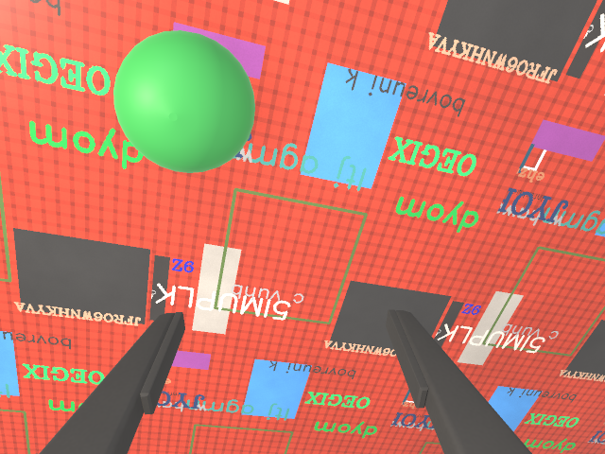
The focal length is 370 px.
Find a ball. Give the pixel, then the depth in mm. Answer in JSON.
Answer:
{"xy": [184, 101], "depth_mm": 153}

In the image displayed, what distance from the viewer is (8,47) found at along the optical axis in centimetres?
19.6

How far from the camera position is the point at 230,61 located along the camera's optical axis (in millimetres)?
167

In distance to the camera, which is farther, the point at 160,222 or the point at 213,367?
the point at 213,367

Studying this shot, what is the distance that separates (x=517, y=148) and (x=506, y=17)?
8.1 centimetres

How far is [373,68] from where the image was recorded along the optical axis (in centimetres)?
21.6

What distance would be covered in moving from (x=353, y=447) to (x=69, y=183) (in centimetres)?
34.7

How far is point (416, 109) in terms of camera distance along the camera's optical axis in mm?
228

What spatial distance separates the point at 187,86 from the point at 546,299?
0.32 meters

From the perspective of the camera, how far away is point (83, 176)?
0.23 metres

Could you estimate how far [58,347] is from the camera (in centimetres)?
28.4

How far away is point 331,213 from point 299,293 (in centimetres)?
7.0

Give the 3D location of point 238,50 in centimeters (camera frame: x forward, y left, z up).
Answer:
(20.6, 3.6, 9.9)

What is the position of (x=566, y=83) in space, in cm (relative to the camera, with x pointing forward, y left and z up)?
(23.0, -16.5, 8.9)

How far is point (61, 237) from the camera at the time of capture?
0.805 feet

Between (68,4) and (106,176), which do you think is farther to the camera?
(106,176)

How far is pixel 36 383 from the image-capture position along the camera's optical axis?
298 millimetres
